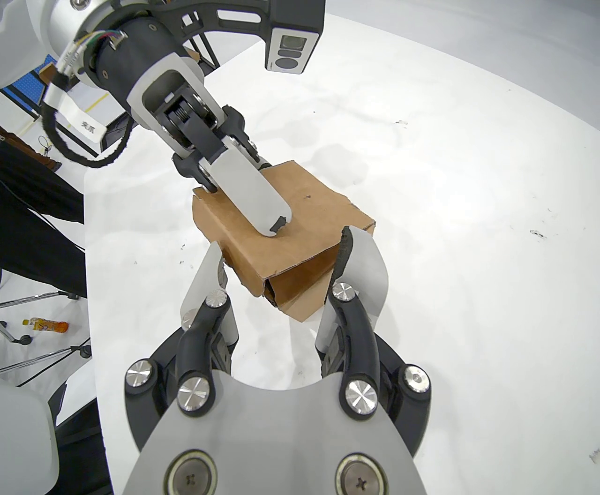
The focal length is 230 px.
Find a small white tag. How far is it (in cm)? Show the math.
Location: (88, 126)
Edge pixels: (60, 102), (102, 137)
Apparent size = sqrt((102 - 60)**2 + (137 - 102)**2) = 55 px
Real size ~ 2.8 cm
Distance from the camera = focal length * real size / apparent size = 230 * 2.8 / 55 = 11.7 cm
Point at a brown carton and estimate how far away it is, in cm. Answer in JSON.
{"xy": [301, 286], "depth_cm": 13.5}
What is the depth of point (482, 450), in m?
0.130
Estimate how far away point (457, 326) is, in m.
0.162
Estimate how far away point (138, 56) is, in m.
0.119
